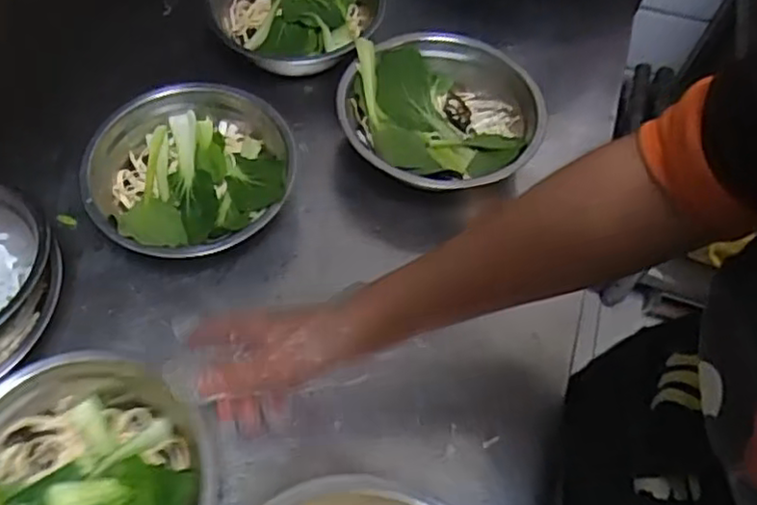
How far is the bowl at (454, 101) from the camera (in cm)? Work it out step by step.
Edge pixels: (337, 111), (546, 112)
Physical size ≈ 20.6 cm
Size in pixels = √((546 - 337)² + (112 - 111)²) = 209 px
Focal length ≈ 680 px
Depth = focal length · physical size / size in pixels = 680 · 20.6 / 209 = 67.0 cm
